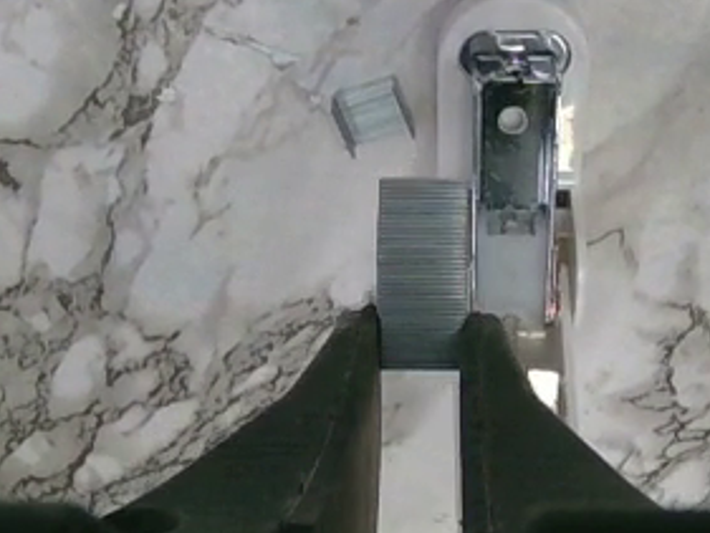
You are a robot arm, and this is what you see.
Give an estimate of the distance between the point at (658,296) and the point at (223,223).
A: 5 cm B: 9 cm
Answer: B
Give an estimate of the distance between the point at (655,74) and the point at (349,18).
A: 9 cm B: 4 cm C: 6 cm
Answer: C
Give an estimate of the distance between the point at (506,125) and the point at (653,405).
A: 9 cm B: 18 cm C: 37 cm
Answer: A
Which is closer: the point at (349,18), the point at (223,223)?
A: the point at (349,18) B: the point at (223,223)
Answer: A
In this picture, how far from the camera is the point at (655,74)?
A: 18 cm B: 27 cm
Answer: A
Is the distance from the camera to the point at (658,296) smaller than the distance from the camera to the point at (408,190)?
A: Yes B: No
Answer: B
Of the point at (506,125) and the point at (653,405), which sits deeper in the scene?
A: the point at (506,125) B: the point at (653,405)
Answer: B
